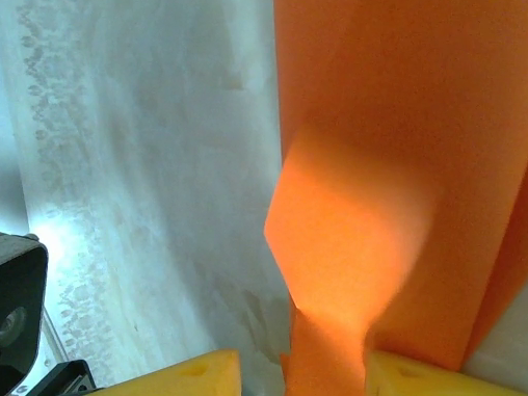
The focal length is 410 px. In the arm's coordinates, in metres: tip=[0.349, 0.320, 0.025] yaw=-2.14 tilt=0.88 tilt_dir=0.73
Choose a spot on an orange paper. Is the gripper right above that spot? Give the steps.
Orange paper: at (420, 68)
Going straight down, the gripper lands at: (334, 356)
Gap right in the image ~ 0.017 m
Gap up in the image ~ 0.064 m
Image right, in the arm's axes = (cos(yaw), sin(yaw)) = (cos(-2.14), sin(-2.14)) = (-0.539, -0.842)
Image up, in the arm's axes = (-sin(yaw), cos(yaw)) = (0.842, -0.539)
Move = gap right * image right + gap up * image up = 0.017 * (-0.539, -0.842) + 0.064 * (0.842, -0.539) = (0.045, -0.049) m
Goal = tip + move = (0.349, 0.320) + (0.045, -0.049) = (0.394, 0.271) m
Distance to move = sqrt(0.045**2 + (-0.049)**2) = 0.067 m
Lined up (within 0.02 m)? 0.067 >= 0.02, so no
